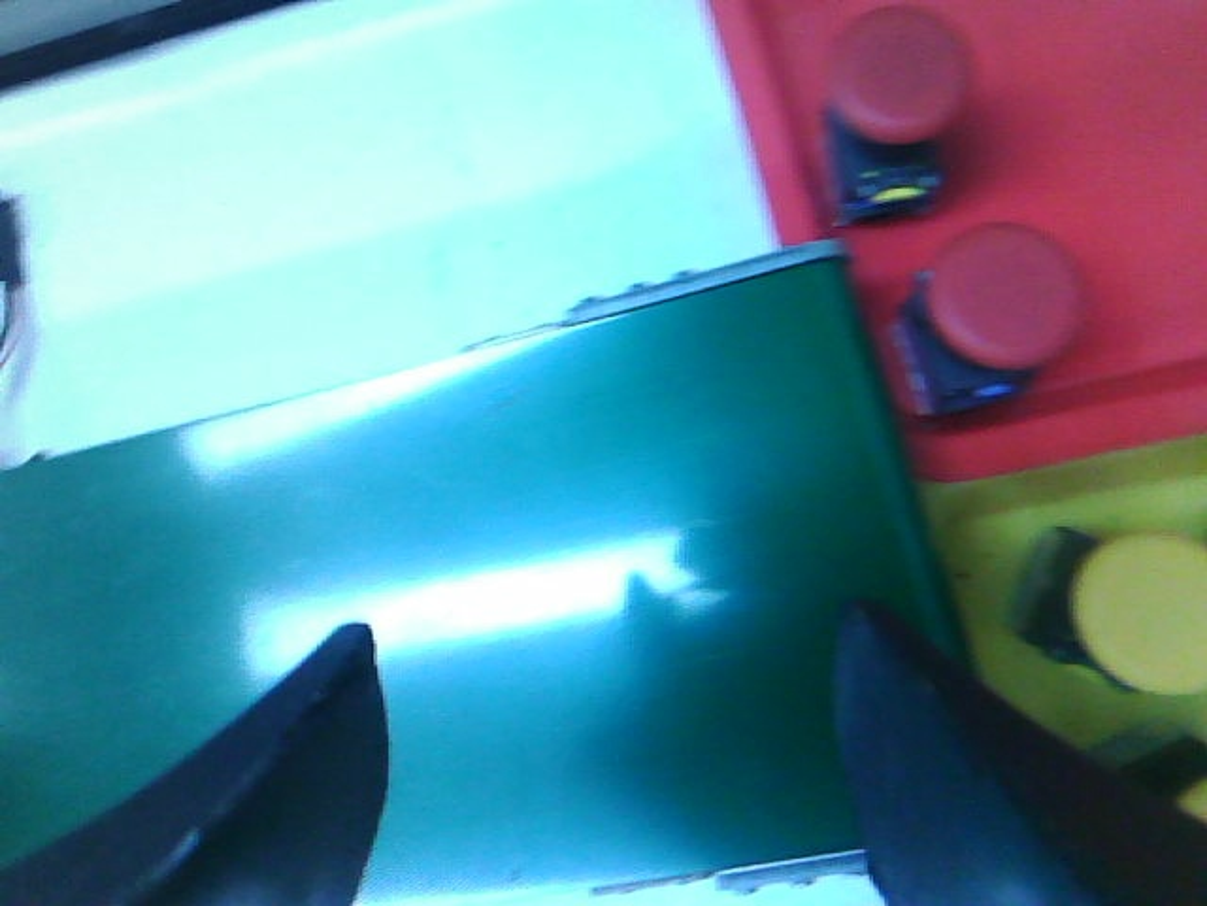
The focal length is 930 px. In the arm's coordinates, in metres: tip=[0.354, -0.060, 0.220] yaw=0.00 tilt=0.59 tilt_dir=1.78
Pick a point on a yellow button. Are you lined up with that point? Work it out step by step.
Yellow button: at (1141, 586)
Spot straight below the gripper: (688, 657)
Offset right in the picture ≈ 0.108 m
Offset up in the picture ≈ 0.015 m
Picture right, in the arm's axes = (cos(yaw), sin(yaw)) = (cos(0.00), sin(0.00)) = (1.000, 0.000)
Picture up, in the arm's axes = (-sin(yaw), cos(yaw)) = (0.000, 1.000)
Move = offset right * picture right + offset up * picture up = 0.108 * (1.000, 0.000) + 0.015 * (0.000, 1.000) = (0.108, 0.015) m
New position = tip + move = (0.354, -0.060) + (0.108, 0.015) = (0.462, -0.045) m
Length of the move = sqrt(0.108^2 + 0.015^2) = 0.109 m
Lined up (within 0.02 m)? 0.109 >= 0.02, so no
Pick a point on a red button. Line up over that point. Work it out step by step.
Red button: at (898, 67)
Spot straight below the gripper: (688, 657)
Offset right in the picture ≈ 0.063 m
Offset up in the picture ≈ 0.151 m
Picture right, in the arm's axes = (cos(yaw), sin(yaw)) = (cos(0.00), sin(0.00)) = (1.000, 0.000)
Picture up, in the arm's axes = (-sin(yaw), cos(yaw)) = (0.000, 1.000)
Move = offset right * picture right + offset up * picture up = 0.063 * (1.000, 0.000) + 0.151 * (0.000, 1.000) = (0.063, 0.151) m
New position = tip + move = (0.354, -0.060) + (0.063, 0.151) = (0.417, 0.091) m
Length of the move = sqrt(0.063^2 + 0.151^2) = 0.164 m
Lined up to begin with (within 0.02 m)? 0.164 >= 0.02, so no
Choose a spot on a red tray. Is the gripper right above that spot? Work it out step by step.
Red tray: at (1079, 140)
Spot straight below the gripper: (688, 657)
Offset right in the picture ≈ 0.133 m
Offset up in the picture ≈ 0.164 m
Picture right, in the arm's axes = (cos(yaw), sin(yaw)) = (cos(0.00), sin(0.00)) = (1.000, 0.000)
Picture up, in the arm's axes = (-sin(yaw), cos(yaw)) = (0.000, 1.000)
Move = offset right * picture right + offset up * picture up = 0.133 * (1.000, 0.000) + 0.164 * (0.000, 1.000) = (0.133, 0.164) m
New position = tip + move = (0.354, -0.060) + (0.133, 0.164) = (0.487, 0.104) m
Length of the move = sqrt(0.133^2 + 0.164^2) = 0.211 m
Lined up (within 0.02 m)? 0.211 >= 0.02, so no
